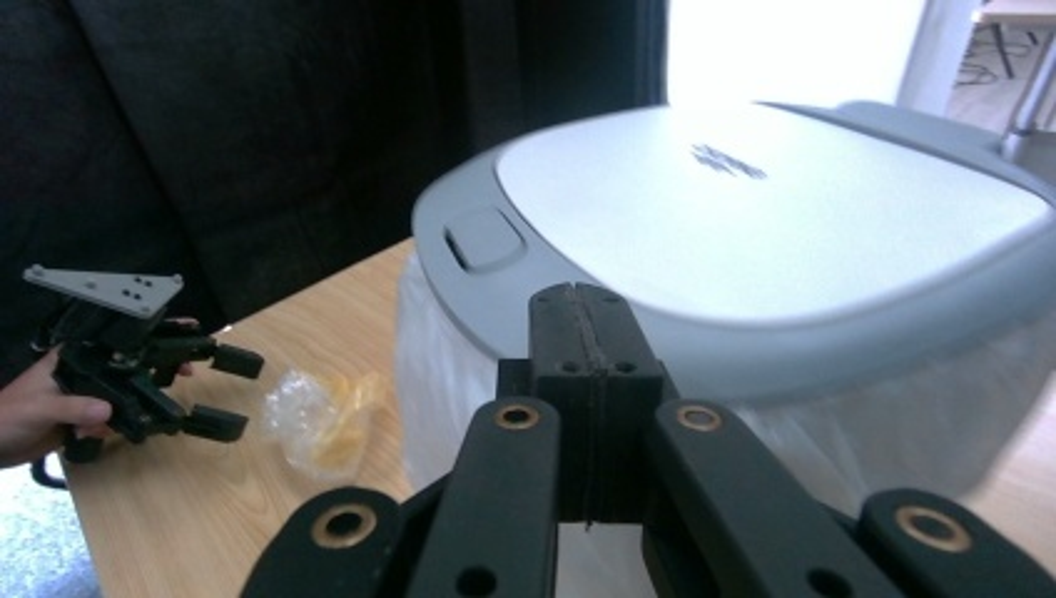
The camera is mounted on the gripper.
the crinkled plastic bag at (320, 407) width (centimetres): 8.9
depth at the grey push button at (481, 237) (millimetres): 181
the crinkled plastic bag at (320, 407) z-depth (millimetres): 442
